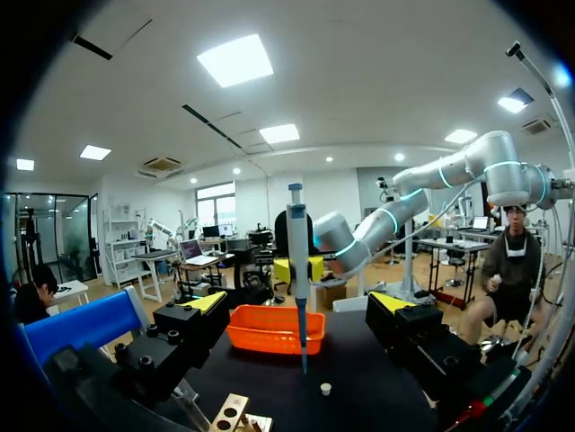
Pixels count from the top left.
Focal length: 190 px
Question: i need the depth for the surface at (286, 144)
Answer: It's about 3.5 m away.

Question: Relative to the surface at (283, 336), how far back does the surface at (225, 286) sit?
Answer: The surface at (225, 286) is farther by 2.3 m.

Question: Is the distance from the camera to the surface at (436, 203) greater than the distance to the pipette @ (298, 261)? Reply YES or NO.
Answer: YES

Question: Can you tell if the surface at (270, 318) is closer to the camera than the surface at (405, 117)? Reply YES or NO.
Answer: YES

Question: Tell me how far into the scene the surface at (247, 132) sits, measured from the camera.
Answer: I'd say 2.8 m.

